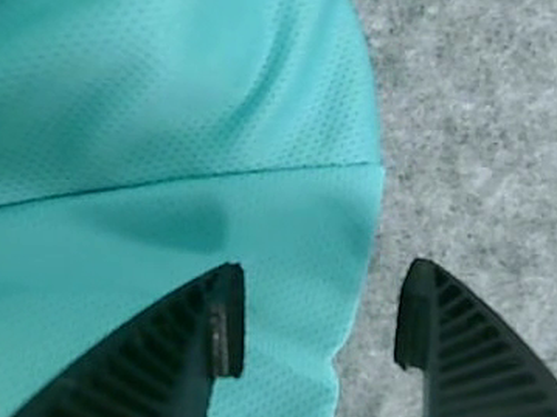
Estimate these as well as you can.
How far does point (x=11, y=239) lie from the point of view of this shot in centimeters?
13.3
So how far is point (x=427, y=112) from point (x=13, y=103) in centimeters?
7.8
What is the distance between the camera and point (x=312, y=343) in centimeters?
14.3
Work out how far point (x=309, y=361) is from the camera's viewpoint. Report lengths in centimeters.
14.3
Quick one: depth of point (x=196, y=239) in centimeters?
13.4
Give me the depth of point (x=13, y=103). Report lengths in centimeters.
12.7
